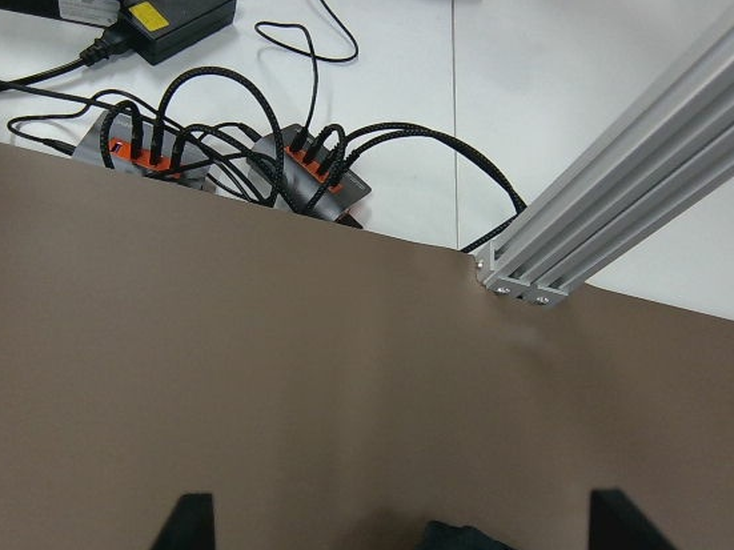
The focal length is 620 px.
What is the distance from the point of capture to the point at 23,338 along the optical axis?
1.092 feet

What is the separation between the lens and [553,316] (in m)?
0.473

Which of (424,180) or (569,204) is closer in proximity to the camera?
(569,204)

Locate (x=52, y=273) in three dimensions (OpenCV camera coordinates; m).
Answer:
(-0.182, -0.001, 0.355)

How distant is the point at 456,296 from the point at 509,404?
8.3 centimetres

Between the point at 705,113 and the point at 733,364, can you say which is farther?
the point at 733,364

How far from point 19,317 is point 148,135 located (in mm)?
189

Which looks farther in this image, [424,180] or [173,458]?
[424,180]

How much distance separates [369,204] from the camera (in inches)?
22.00

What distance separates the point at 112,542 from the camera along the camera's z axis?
30.1 cm

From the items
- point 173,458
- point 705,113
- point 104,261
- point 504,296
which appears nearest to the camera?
point 705,113

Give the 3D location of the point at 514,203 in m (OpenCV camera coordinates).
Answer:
(0.119, -0.058, 0.503)

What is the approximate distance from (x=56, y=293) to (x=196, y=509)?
26.2 cm

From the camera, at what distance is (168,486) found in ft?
1.059

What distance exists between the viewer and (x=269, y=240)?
1.361ft

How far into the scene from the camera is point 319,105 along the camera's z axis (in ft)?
1.958

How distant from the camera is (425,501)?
0.369 meters

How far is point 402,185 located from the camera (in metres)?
0.585

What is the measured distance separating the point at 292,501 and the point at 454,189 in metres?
0.359

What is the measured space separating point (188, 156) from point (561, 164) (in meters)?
0.404

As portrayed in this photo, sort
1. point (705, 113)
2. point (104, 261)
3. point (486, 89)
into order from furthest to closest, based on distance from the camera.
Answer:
1. point (486, 89)
2. point (104, 261)
3. point (705, 113)

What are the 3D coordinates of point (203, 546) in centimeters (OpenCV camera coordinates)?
(-3.6, 5.9, 13.4)

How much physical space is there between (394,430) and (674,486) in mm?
213
